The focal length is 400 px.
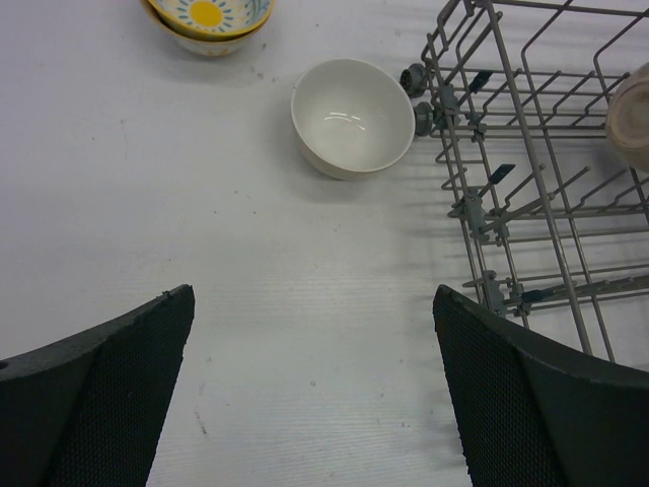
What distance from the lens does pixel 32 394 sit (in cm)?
6.9

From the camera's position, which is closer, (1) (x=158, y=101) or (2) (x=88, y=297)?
(2) (x=88, y=297)

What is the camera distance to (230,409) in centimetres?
32.4

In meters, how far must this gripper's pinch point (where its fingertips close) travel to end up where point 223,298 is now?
0.216

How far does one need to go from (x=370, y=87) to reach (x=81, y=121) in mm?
271

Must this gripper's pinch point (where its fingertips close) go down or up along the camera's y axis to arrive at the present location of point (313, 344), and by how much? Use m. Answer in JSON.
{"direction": "down", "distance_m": 0.063}

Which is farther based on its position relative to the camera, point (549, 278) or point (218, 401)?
point (549, 278)

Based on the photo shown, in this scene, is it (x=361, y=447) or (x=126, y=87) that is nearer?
(x=361, y=447)

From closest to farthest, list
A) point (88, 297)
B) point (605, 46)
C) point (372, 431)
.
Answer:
1. point (88, 297)
2. point (372, 431)
3. point (605, 46)

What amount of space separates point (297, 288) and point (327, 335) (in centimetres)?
5.0

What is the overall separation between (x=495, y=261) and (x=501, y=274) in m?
0.015

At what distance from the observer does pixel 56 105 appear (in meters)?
0.353

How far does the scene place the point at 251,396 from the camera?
1.084 feet

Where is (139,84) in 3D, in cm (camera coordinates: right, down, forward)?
(-18.5, -15.6, 37.7)

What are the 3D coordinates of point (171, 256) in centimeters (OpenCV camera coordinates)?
(-13.9, 0.8, 34.5)

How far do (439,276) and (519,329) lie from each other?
305mm

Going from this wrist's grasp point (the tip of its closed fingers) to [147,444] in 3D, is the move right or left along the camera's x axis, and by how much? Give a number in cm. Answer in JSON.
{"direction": "left", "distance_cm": 4.4}

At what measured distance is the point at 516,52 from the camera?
501 mm

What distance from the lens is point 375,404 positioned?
35.2 cm

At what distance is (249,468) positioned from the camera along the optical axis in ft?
1.038

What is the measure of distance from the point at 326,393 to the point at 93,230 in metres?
0.244

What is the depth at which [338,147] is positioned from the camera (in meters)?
0.408

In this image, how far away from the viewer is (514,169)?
0.452 metres

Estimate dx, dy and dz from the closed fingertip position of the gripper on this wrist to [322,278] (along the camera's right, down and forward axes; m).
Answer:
(0.001, 0.005, 0.223)

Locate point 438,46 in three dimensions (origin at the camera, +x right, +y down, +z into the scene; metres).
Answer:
(0.131, -0.244, 0.477)

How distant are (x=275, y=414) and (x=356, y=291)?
0.129 m

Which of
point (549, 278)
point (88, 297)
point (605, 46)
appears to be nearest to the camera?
point (88, 297)
